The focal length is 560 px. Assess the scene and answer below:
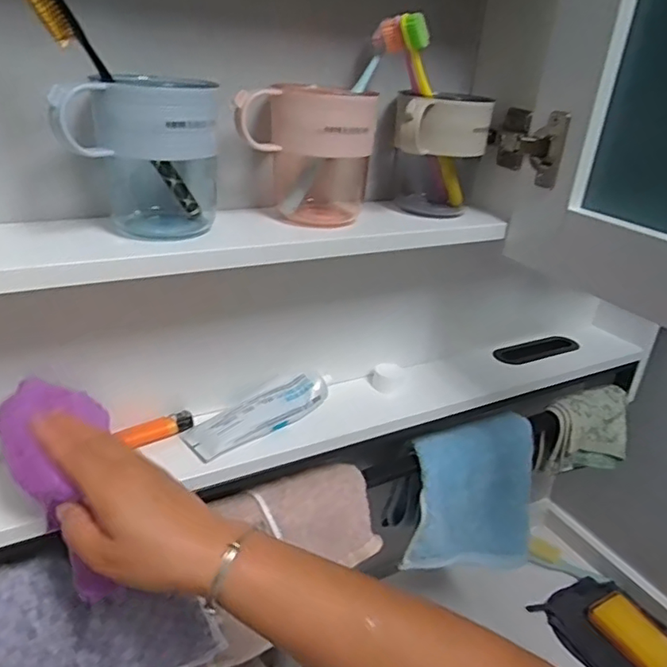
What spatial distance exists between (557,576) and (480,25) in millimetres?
790

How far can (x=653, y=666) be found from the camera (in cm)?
73.8

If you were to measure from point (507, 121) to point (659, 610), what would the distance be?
723 mm

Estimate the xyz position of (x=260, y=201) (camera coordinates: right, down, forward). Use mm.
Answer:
(-65, -118, 501)

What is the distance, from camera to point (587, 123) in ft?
1.468

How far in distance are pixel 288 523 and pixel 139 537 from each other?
0.198 m

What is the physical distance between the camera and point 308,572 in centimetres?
36.7

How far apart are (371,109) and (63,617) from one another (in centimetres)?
45.8

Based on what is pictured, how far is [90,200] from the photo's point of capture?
0.423m

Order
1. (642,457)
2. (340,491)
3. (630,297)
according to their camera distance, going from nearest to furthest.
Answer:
1. (630,297)
2. (340,491)
3. (642,457)

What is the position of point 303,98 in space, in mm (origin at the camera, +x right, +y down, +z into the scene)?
(-22, -173, 413)

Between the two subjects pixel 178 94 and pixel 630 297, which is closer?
pixel 178 94

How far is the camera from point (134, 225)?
0.417m

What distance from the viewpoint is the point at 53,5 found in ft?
1.024

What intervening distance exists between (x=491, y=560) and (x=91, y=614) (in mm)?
437

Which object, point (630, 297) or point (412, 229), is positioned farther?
point (412, 229)

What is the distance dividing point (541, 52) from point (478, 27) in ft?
0.320

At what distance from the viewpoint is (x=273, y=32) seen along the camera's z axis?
0.490m

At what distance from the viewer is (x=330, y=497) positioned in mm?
540

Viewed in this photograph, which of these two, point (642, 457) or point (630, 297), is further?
point (642, 457)

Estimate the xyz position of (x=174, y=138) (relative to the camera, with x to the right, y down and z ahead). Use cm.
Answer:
(-10.4, -12.7, 36.7)

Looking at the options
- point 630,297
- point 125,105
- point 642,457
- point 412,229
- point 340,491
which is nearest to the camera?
point 125,105

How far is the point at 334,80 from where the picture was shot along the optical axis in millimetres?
499
